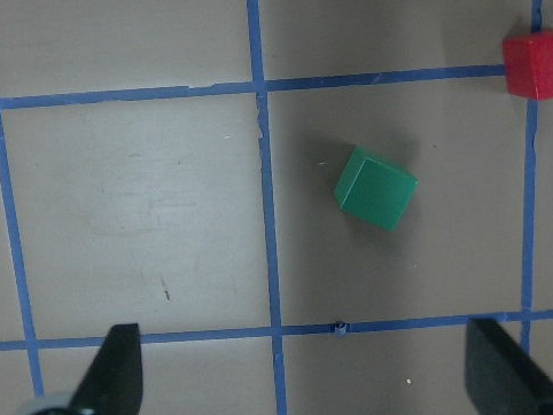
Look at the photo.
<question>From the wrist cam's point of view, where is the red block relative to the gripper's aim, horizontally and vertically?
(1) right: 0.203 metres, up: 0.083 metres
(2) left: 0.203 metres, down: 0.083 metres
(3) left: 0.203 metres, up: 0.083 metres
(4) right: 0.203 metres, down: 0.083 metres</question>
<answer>1</answer>
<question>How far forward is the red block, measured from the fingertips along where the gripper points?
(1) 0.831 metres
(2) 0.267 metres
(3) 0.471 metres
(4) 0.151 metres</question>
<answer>2</answer>
